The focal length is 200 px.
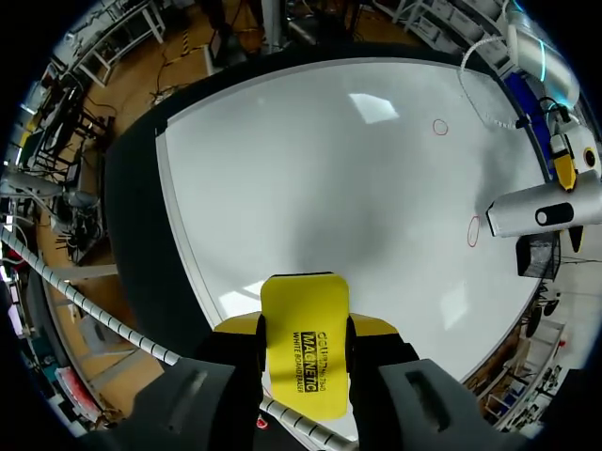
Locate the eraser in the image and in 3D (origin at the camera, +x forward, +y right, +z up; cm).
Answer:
[304, 343], at (9.1, -0.1, -5.9)

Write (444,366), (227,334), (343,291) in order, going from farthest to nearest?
(444,366), (343,291), (227,334)

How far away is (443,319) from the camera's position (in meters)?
0.196

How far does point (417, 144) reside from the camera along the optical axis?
21.1cm

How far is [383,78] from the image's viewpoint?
0.217 m

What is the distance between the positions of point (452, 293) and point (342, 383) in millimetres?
207

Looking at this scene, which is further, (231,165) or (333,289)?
(231,165)

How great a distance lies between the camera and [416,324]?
0.195 m

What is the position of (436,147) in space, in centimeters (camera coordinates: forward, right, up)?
(21.2, 18.1, 11.5)

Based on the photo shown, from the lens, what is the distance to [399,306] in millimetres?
195

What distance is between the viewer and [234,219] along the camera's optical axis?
194 mm

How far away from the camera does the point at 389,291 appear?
0.643ft

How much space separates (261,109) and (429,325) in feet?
1.118

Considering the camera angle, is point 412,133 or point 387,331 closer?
point 387,331

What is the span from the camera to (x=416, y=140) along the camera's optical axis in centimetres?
21.1

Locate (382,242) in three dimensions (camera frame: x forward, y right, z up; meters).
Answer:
(0.199, 0.081, -0.014)

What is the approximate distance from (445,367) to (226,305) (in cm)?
32.7

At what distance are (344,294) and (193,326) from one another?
18.8 centimetres
